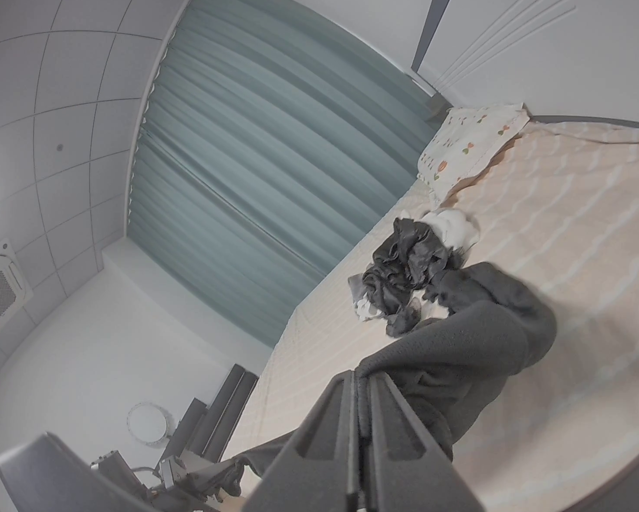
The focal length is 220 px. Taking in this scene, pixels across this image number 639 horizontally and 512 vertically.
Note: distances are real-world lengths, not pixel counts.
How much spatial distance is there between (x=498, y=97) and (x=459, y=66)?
0.18 m

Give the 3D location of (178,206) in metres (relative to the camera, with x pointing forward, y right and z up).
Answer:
(2.275, -1.550, 0.534)

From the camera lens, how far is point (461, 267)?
44.4 centimetres

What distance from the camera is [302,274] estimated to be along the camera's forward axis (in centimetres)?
225.7

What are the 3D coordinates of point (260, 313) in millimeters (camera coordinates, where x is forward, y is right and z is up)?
(2763, -746, -706)

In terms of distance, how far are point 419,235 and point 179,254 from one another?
294.6 cm

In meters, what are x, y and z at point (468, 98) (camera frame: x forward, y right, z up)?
(0.700, 0.604, 0.675)

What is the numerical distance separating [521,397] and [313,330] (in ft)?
3.36

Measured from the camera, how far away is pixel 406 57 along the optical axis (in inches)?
35.17

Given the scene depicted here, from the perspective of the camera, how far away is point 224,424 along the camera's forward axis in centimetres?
212.3

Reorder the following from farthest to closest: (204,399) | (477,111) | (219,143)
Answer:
1. (204,399)
2. (219,143)
3. (477,111)

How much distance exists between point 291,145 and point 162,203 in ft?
5.68

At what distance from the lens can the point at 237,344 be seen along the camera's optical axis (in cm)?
290.5

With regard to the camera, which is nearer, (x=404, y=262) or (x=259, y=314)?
(x=404, y=262)

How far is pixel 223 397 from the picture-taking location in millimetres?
2370

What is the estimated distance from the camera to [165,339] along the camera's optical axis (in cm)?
253.1

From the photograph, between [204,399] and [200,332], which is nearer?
[204,399]

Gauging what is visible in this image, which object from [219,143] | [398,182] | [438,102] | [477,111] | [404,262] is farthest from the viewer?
[219,143]

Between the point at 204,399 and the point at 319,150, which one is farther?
the point at 204,399

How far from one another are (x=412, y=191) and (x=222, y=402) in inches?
114.93

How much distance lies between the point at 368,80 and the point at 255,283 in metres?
2.19

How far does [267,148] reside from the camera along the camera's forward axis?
171.6 centimetres

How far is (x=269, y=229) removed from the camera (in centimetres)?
210.0
